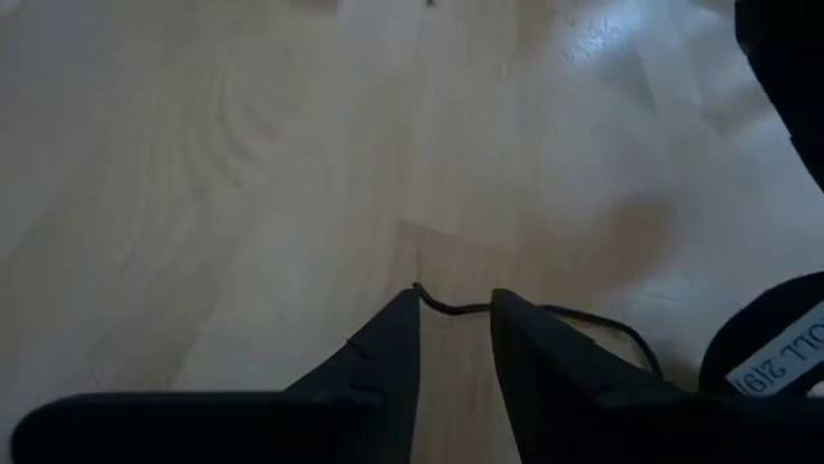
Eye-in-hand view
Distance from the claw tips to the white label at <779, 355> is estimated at 82 mm.
